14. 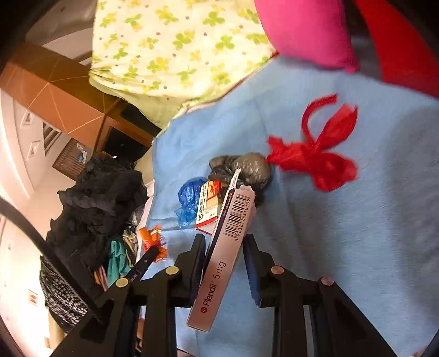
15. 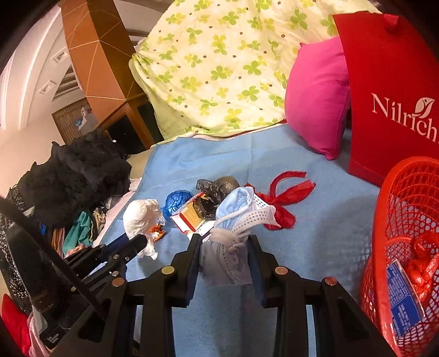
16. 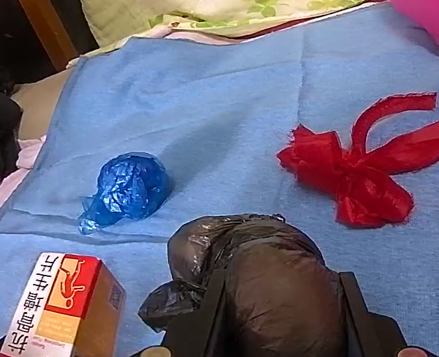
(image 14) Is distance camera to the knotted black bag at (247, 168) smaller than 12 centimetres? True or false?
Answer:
false
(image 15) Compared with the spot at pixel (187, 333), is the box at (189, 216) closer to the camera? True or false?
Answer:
false
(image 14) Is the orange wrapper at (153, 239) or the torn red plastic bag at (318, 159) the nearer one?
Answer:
the torn red plastic bag
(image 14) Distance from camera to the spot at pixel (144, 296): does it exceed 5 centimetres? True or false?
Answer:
true
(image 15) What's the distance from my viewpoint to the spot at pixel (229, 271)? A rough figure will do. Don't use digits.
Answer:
eleven centimetres
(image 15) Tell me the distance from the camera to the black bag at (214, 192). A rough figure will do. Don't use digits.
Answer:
thirty-one centimetres
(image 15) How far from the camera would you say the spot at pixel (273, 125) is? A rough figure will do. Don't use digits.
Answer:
seventy-two centimetres
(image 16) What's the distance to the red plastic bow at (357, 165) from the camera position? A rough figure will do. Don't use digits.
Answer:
twenty-eight centimetres
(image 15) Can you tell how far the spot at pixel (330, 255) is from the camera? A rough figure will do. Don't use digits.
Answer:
twenty centimetres
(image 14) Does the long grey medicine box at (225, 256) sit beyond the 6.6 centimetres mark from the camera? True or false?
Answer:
true
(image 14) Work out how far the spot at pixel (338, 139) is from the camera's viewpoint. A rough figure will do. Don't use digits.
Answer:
seventeen centimetres
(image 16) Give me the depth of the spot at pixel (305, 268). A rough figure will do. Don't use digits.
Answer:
eleven centimetres
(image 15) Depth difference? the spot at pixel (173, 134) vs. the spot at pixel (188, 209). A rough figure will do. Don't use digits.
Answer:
eighty centimetres
